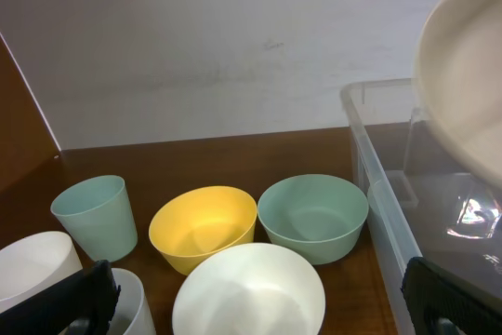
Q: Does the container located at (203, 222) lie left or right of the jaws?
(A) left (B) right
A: (A)
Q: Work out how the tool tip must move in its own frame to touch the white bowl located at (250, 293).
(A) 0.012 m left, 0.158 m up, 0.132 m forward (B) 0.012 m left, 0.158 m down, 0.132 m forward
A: (B)
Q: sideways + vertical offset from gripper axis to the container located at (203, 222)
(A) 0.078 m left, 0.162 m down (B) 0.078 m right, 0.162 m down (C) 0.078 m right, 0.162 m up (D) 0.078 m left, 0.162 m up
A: (A)
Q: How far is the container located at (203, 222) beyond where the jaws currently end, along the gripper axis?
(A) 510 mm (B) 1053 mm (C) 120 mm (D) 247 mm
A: (D)
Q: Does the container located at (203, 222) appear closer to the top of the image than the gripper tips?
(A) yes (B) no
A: (A)
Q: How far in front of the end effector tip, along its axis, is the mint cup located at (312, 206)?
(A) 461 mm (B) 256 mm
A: (B)
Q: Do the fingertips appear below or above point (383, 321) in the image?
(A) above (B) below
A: (A)
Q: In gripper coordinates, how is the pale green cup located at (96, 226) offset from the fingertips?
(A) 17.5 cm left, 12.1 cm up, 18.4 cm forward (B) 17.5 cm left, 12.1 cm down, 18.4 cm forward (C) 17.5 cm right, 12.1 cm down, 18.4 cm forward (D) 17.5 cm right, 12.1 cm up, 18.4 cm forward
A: (B)
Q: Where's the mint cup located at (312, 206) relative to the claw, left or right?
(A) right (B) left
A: (A)
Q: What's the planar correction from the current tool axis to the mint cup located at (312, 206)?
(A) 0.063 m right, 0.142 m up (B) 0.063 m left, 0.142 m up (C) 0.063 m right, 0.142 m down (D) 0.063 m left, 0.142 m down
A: (C)
